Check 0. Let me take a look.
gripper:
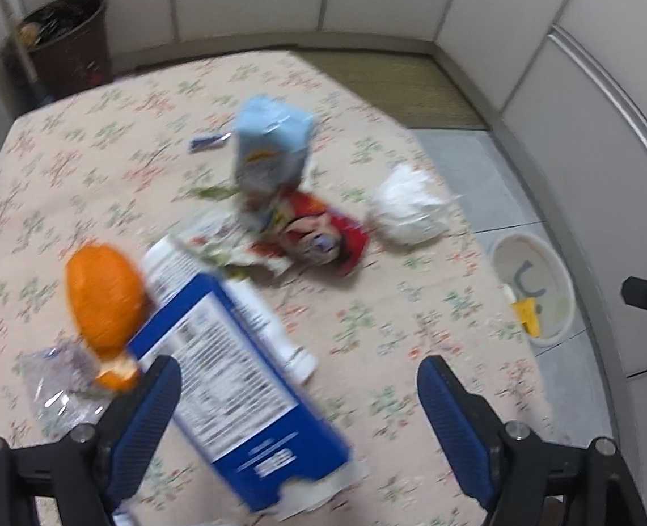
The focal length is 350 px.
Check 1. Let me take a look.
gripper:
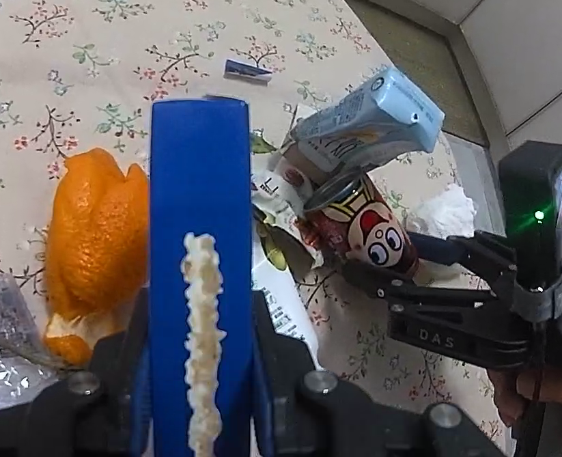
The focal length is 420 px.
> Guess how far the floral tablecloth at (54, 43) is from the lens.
around 27.2cm
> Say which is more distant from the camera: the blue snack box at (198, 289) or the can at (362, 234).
the can
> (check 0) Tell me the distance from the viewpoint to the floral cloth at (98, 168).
around 31.9cm
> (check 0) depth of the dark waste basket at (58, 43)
around 41.5cm
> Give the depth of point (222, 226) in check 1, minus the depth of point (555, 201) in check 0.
-59.5cm
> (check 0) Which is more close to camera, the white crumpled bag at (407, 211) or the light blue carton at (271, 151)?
the light blue carton
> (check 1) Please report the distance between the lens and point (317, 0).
around 45.2cm
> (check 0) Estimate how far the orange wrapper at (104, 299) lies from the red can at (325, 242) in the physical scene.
around 17.5cm
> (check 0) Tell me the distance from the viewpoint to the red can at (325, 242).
around 27.2cm
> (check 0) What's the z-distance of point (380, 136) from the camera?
around 41.0cm
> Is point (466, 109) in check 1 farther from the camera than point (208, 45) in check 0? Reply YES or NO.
YES
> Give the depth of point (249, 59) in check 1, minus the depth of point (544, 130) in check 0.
-30.8cm
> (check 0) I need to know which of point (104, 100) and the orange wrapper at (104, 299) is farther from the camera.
point (104, 100)
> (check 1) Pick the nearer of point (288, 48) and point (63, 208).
point (63, 208)
